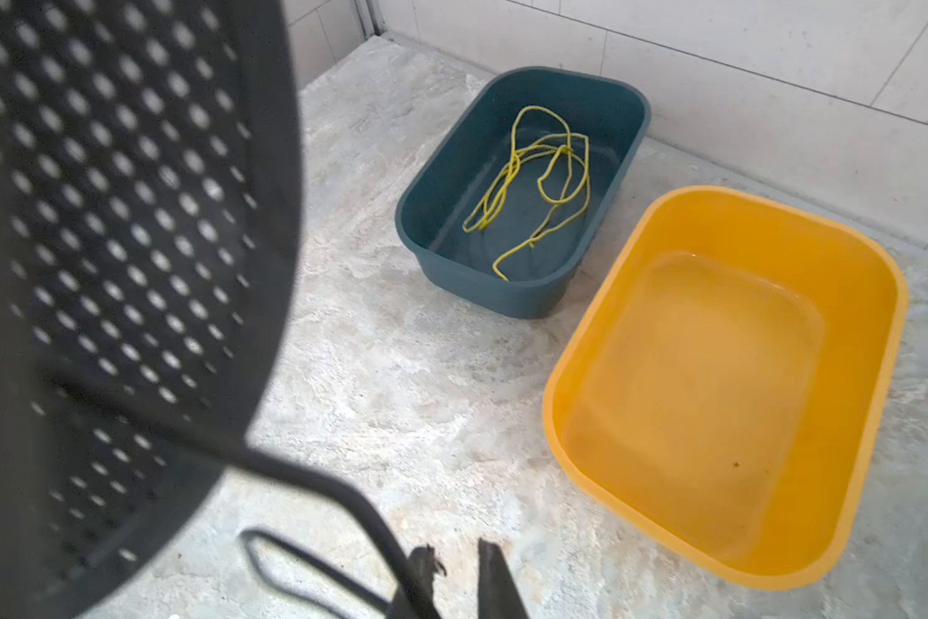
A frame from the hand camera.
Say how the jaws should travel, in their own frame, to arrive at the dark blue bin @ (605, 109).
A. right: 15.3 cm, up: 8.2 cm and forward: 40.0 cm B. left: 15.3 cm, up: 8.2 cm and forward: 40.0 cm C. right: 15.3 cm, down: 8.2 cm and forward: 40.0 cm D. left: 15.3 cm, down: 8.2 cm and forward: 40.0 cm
A.
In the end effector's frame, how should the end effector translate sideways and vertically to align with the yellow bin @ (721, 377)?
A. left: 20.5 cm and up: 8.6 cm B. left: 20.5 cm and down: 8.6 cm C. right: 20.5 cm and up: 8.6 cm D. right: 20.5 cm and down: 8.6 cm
D.
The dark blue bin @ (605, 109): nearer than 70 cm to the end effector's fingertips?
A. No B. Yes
B.
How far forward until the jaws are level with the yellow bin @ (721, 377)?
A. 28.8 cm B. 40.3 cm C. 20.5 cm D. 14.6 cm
C.
